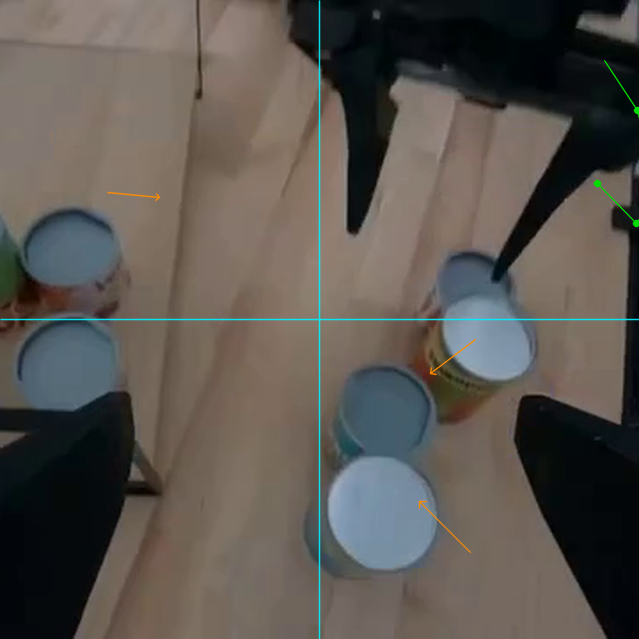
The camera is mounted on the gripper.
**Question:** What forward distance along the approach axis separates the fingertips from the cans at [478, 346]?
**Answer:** 0.263m

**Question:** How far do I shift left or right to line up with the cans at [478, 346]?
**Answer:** right 0.120m

